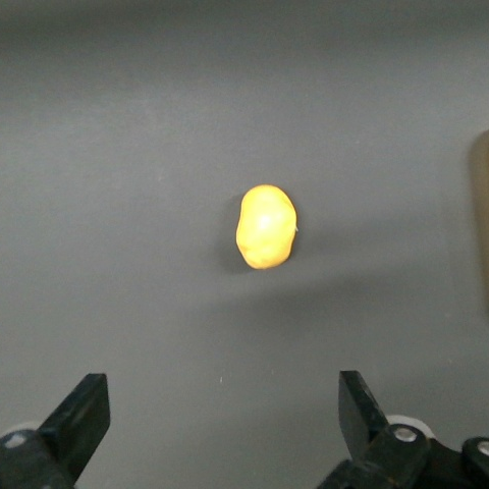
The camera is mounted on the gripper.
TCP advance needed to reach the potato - 269 millimeters
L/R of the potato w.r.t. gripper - Right
